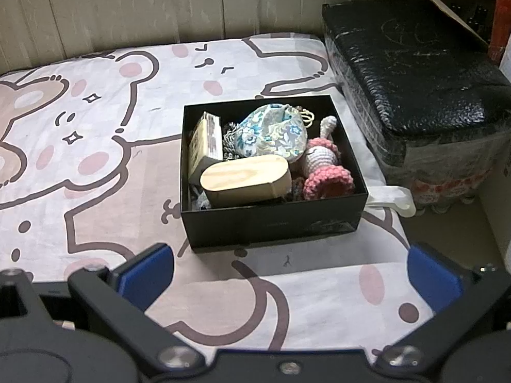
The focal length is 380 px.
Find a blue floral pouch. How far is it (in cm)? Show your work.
Location: (273, 130)
Opposite edges: (232, 126), (307, 136)
Apparent size = √((307 - 232)² + (136 - 126)²) = 76 px
True size ≈ 9.6 cm
Depth = focal length × true size / apparent size = 380 × 9.6 / 76 = 48.0 cm
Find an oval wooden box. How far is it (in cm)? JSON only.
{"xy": [246, 180], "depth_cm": 38.5}
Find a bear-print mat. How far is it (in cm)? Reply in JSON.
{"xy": [80, 166], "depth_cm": 49.9}
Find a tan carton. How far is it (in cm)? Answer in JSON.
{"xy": [206, 143], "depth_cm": 44.2}
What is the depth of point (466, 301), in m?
0.07
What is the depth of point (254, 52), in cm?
70.9
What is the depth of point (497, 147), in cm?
54.3
